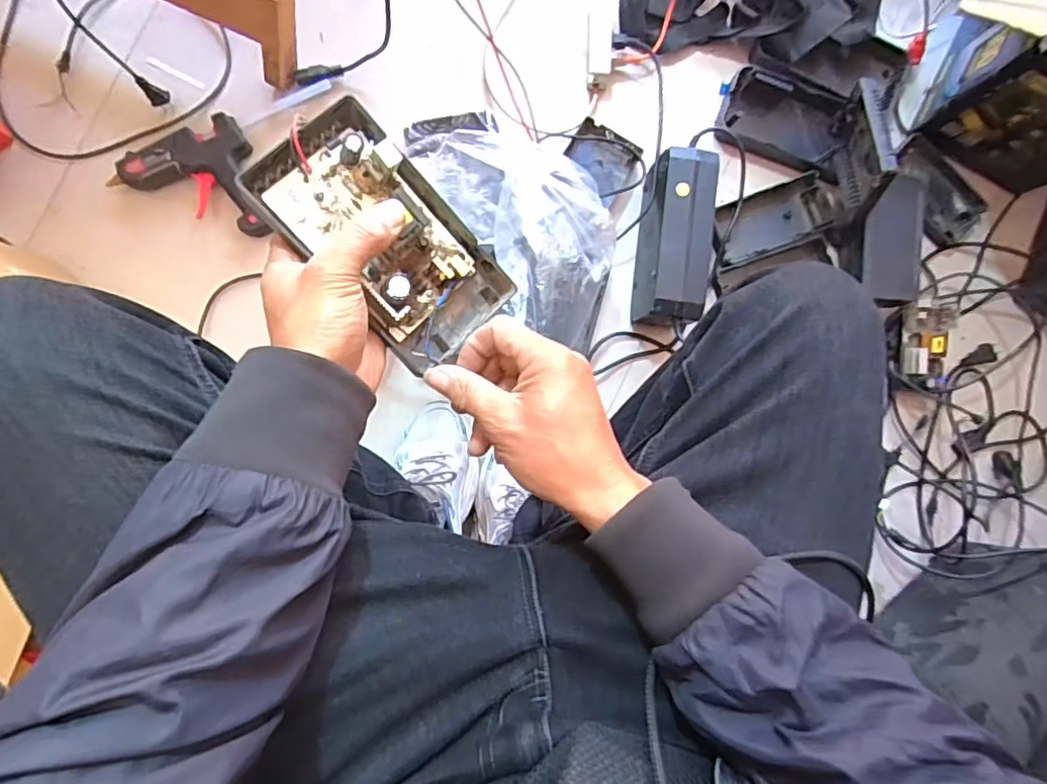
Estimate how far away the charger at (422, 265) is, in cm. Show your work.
Opposite edges: (276, 146), (456, 355)
Physical size ≈ 18.4 cm
Size in pixels = √((456 - 276)² + (355 - 146)²) = 276 px
Focal length ≈ 580 px
Distance = focal length × physical size / size in pixels = 580 × 18.4 / 276 = 38.7 cm
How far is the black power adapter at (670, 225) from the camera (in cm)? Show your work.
Opposite edges: (684, 147), (668, 325)
Physical size ≈ 23.2 cm
Size in pixels = √((684 - 668)² + (325 - 147)²) = 179 px
Distance = focal length × physical size / size in pixels = 580 × 23.2 / 179 = 75.2 cm
